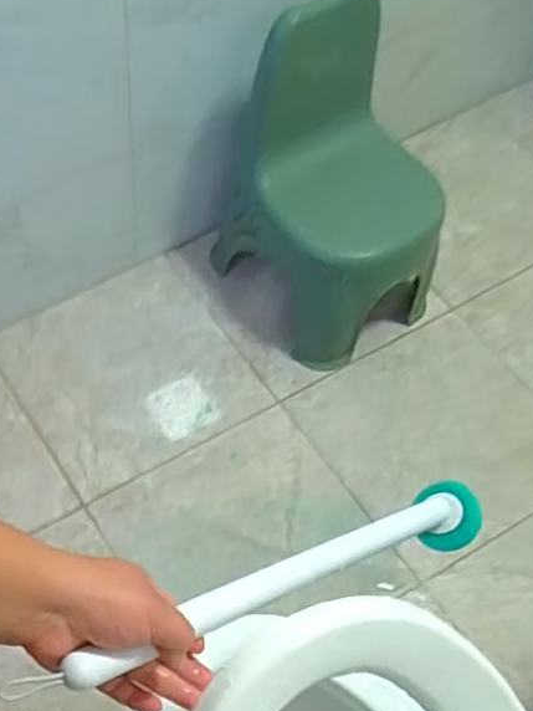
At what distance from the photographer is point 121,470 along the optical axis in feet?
4.27

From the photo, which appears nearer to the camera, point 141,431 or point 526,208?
point 141,431

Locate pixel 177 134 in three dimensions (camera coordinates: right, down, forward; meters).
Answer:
(-0.148, -0.336, 1.343)

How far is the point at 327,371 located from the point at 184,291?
296mm

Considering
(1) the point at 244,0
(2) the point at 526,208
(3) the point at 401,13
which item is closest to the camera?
(1) the point at 244,0

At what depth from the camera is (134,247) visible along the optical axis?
1468 millimetres

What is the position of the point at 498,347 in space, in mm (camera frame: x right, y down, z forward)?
(414, -2, 1553)

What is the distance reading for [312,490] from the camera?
1.34 meters

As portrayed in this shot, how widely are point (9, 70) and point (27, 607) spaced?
2.933 ft

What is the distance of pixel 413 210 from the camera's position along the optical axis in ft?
4.59

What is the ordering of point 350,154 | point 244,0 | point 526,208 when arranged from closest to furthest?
1. point 244,0
2. point 350,154
3. point 526,208

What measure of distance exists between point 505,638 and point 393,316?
24.07 inches

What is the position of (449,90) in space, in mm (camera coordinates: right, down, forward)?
(347, -503, 1784)

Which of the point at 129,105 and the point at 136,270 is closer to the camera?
the point at 129,105

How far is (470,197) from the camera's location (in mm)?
1731

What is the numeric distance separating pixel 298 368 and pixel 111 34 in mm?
600

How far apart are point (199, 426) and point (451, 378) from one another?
465mm

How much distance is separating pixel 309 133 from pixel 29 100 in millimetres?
450

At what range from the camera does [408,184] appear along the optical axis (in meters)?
1.40

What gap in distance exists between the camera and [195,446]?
135.2 centimetres

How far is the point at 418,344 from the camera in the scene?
152.5cm

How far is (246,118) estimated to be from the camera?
4.454ft

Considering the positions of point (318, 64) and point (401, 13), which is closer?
point (318, 64)
